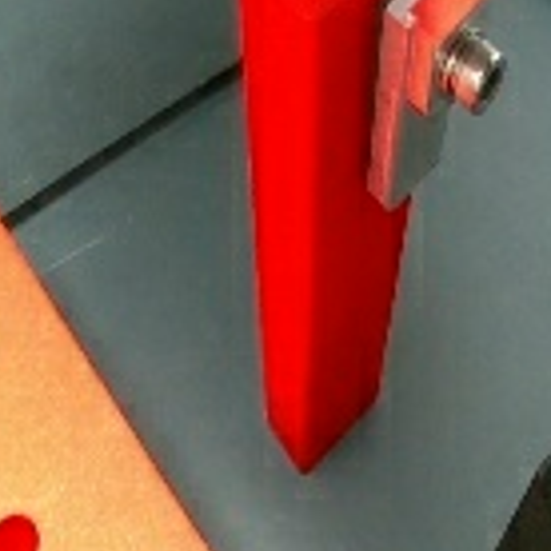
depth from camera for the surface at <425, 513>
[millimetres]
Somewhere near 217 millimetres.
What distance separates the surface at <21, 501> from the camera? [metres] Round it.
That's 0.18 metres.
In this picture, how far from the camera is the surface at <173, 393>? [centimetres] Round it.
Estimated at 24 centimetres.
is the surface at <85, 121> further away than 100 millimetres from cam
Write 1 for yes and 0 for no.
1
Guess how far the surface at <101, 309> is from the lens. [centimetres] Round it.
I'd say 26 centimetres.
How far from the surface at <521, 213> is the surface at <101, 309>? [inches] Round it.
Somewhere around 7 inches.
